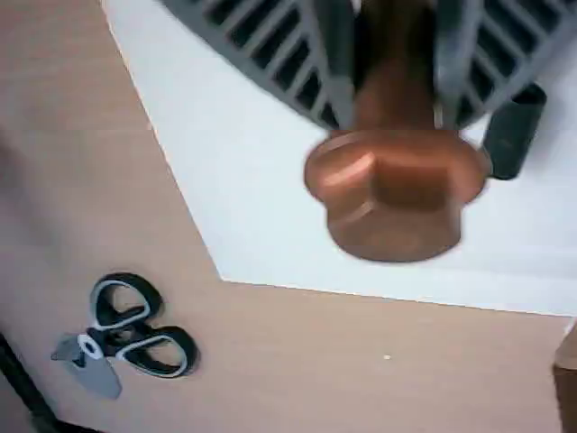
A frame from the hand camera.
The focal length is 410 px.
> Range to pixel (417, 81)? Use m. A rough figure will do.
The camera sees pixel (417, 81) at a depth of 0.09 metres.
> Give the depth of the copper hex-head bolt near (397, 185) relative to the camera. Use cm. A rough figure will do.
The z-distance from the camera to the copper hex-head bolt near (397, 185) is 8 centimetres.
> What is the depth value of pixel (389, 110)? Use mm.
From the viewpoint of this photo, pixel (389, 110) is 87 millimetres away.
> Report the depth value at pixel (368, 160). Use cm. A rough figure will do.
Pixel (368, 160) appears at a camera distance of 9 centimetres.
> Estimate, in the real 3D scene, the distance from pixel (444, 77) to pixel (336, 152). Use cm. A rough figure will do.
distance from pixel (444, 77) to pixel (336, 152) is roughly 3 centimetres
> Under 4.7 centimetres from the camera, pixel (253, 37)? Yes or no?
No
